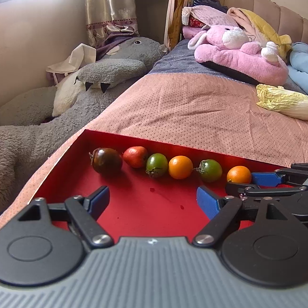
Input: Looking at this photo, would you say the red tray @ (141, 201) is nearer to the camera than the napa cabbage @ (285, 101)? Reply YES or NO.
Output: YES
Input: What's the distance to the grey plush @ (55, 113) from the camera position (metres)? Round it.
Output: 0.76m
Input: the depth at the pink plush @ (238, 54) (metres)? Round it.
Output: 0.48m
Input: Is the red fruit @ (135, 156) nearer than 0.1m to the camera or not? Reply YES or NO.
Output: NO
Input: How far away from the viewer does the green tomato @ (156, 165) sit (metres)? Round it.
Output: 0.22m
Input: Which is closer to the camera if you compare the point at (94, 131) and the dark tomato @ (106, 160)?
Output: the dark tomato @ (106, 160)
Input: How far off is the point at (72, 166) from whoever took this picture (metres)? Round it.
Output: 0.22m
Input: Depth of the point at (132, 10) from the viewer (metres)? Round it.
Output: 1.03m
